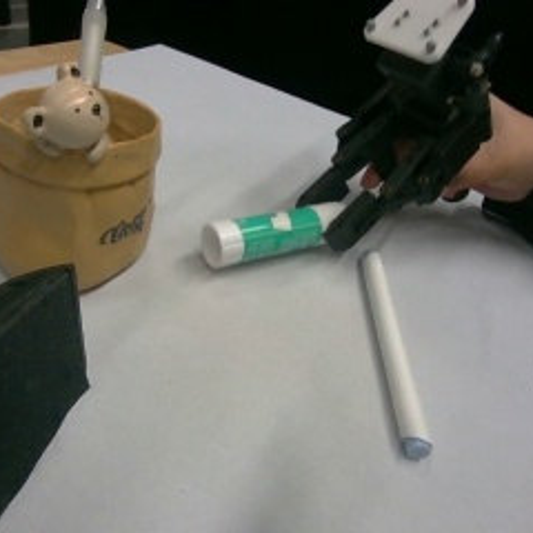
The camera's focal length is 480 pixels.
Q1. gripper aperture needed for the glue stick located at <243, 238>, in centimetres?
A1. Roughly 2.3 centimetres

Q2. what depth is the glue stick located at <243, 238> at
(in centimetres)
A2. Roughly 26.6 centimetres

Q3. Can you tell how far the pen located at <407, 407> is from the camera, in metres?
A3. Roughly 0.219 metres

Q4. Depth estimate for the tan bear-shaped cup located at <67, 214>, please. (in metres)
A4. Roughly 0.209 metres

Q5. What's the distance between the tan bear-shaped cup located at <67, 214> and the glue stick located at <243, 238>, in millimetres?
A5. Roughly 93 millimetres

